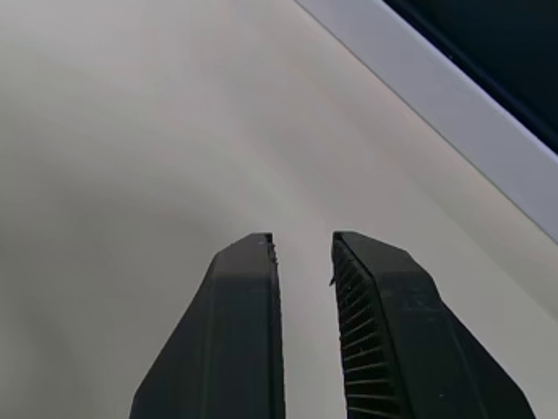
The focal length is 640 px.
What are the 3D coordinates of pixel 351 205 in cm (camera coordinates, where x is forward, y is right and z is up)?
(15.6, 1.7, 0.1)

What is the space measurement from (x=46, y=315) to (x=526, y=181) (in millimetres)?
118

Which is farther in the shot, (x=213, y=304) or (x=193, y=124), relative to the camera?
(x=193, y=124)

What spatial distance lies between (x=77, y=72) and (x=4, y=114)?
21 millimetres

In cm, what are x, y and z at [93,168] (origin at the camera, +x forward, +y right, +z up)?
(14.1, -4.2, 0.9)

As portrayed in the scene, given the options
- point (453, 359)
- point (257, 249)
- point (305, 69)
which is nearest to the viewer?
point (453, 359)

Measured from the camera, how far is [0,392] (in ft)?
0.375

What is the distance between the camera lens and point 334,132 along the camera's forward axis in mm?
166

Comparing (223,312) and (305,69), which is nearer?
(223,312)

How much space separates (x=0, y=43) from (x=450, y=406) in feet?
0.446

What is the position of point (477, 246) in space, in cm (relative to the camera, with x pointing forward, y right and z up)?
(16.0, 4.9, -0.9)

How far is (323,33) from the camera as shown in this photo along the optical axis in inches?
7.20

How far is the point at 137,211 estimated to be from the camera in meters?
0.139

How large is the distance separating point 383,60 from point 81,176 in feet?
0.287

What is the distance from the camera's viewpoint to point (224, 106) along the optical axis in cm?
16.0

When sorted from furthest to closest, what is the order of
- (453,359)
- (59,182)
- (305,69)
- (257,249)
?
(305,69)
(59,182)
(257,249)
(453,359)

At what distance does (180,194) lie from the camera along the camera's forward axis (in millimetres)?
144

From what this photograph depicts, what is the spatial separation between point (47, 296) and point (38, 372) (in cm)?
1.5

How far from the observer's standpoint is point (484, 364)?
0.226 feet

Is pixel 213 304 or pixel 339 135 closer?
pixel 213 304

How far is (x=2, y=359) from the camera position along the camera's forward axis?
0.117 m

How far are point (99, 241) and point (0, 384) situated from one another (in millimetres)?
34

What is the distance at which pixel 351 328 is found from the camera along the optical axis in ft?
0.274
